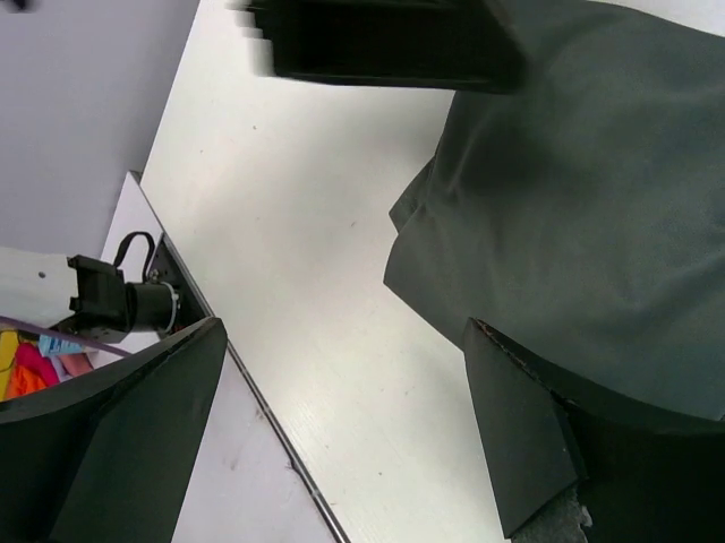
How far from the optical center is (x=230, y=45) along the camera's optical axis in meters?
0.540

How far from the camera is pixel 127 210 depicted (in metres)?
0.730

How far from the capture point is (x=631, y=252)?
23.5 cm

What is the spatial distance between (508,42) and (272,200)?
34.9 centimetres

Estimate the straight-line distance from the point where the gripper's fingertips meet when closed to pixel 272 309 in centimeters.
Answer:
30.9

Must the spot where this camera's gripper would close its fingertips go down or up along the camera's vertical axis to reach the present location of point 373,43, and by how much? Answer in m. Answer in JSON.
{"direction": "up", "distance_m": 0.093}

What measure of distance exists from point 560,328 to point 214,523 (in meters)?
0.440

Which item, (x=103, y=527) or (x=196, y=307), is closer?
(x=103, y=527)

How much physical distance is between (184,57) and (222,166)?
22.4 cm

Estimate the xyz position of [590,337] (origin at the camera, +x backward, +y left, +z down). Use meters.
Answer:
(-0.245, -0.127, 0.033)

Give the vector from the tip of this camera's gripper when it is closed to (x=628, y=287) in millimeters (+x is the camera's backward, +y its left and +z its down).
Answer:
(-85, -148, -11)

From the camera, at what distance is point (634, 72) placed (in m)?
0.238

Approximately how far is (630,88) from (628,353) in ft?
0.472

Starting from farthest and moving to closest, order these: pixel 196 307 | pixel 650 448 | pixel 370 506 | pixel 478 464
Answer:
1. pixel 196 307
2. pixel 370 506
3. pixel 478 464
4. pixel 650 448

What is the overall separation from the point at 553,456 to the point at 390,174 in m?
0.296

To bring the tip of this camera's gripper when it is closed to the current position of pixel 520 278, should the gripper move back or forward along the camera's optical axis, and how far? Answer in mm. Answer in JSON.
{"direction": "forward", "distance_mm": 126}

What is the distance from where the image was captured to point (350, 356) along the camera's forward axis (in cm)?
37.0

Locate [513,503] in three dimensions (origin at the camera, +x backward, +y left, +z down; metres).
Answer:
(-0.102, -0.035, 0.052)

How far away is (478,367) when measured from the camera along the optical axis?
5.21 inches

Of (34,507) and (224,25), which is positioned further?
(224,25)

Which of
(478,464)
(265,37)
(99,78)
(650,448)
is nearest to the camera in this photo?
(650,448)

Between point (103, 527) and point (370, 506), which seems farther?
point (370, 506)

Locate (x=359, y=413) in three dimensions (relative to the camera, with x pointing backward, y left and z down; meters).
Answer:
(-0.359, 0.003, 0.110)

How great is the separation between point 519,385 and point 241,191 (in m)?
0.454

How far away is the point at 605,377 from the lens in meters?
0.239

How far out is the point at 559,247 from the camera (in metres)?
0.260

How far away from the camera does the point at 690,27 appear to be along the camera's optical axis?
22.3cm
